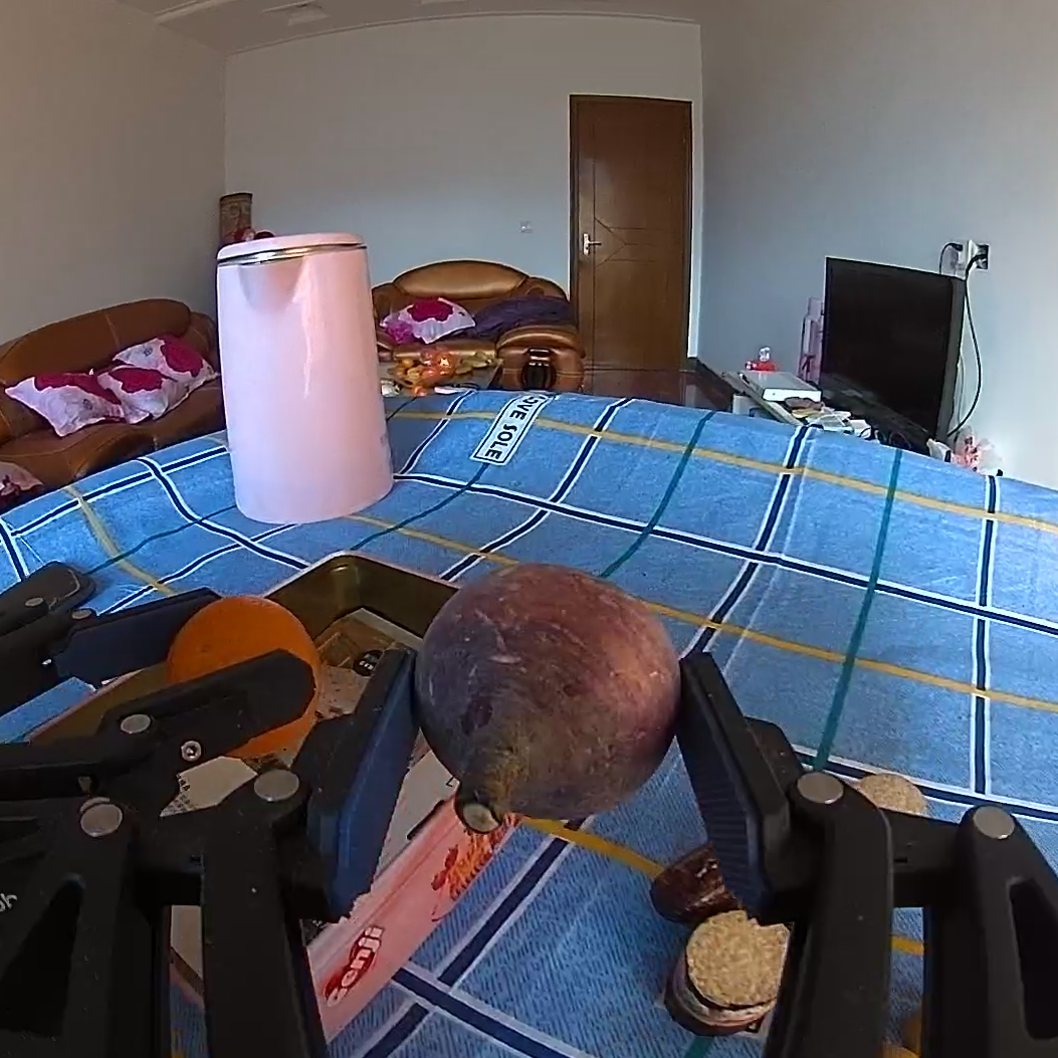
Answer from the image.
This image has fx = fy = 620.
> Picture this frame reflected across its vertical center line. On which side of the orange located at (240,644), left or right, does the round dark purple-brown fruit located at (547,704) land?
A: left
B: right
A
> If the orange located at (240,644) were moved to exactly where the round dark purple-brown fruit located at (547,704) is, would it look smaller in the photo?
A: yes
B: no
B
> Which would a vertical shutter slit moving right-to-left across the frame expose last, the round dark purple-brown fruit located at (547,704) or the orange located at (240,644)?
A: the round dark purple-brown fruit
B: the orange
B
